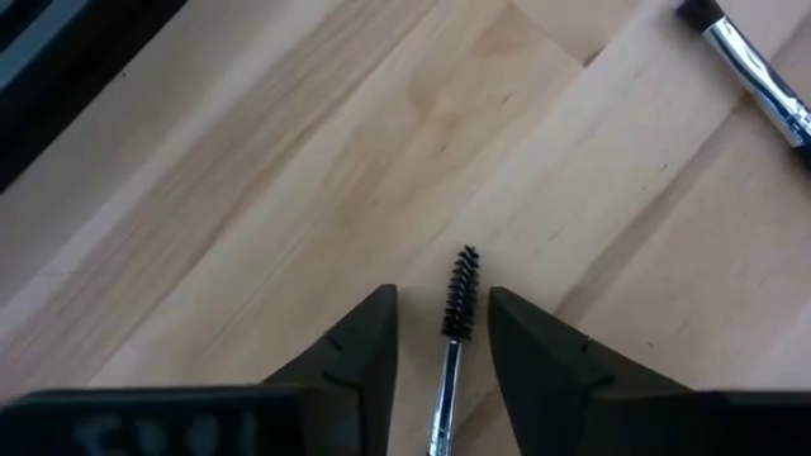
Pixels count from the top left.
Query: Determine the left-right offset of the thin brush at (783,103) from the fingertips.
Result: right: 7.8 centimetres
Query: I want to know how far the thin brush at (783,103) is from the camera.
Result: 9.6 centimetres
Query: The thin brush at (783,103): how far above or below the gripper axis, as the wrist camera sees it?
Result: up: 5.1 centimetres
